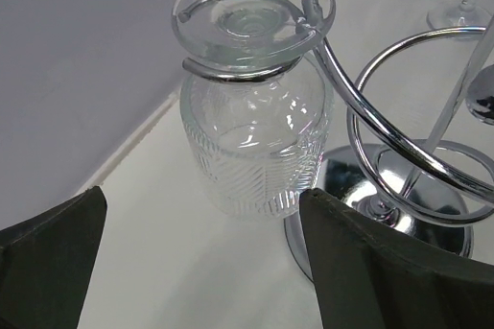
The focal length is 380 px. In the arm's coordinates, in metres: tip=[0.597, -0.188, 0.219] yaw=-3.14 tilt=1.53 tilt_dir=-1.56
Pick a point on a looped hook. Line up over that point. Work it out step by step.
Looped hook: pixel (238, 71)
Going straight down, the gripper lands at: (244, 315)
Offset right in the image ≈ 0.023 m
Offset up in the image ≈ 0.015 m
Image right, in the arm's axes = (cos(yaw), sin(yaw)) = (cos(-3.14), sin(-3.14)) = (-1.000, -0.002)
Image up, in the arm's axes = (-sin(yaw), cos(yaw)) = (0.002, -1.000)
Move = offset right × image right + offset up × image up = 0.023 × (-1.000, -0.002) + 0.015 × (0.002, -1.000) = (-0.023, -0.015) m
Goal = tip + move = (0.597, -0.188) + (-0.023, -0.015) = (0.574, -0.203) m
Distance to move = √((-0.023)² + (-0.015)²) = 0.027 m
Lined up before moving (within 0.02 m)? 0.027 ≥ 0.02, so no
